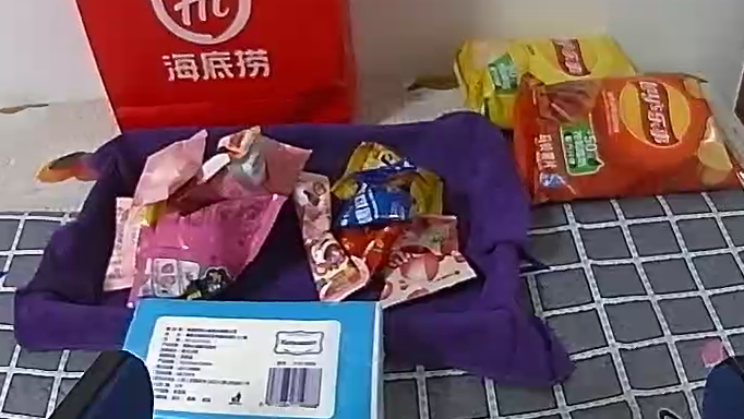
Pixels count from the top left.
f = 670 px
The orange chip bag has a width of 9.9cm.
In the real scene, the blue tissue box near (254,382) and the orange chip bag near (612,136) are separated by 33.5cm, point to point.
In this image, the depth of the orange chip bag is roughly 52.7cm.
